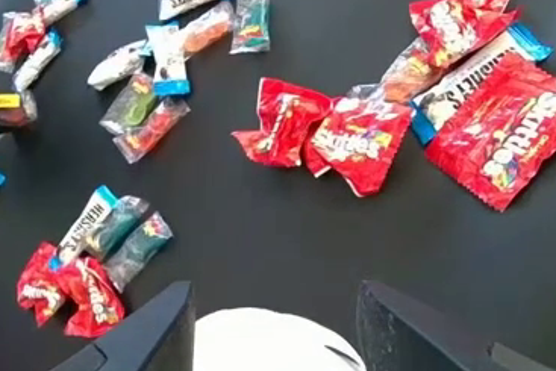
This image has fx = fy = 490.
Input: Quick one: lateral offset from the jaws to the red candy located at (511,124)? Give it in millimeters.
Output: Right: 157 mm.
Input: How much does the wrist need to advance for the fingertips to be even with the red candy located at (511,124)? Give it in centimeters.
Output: 20.3 cm.
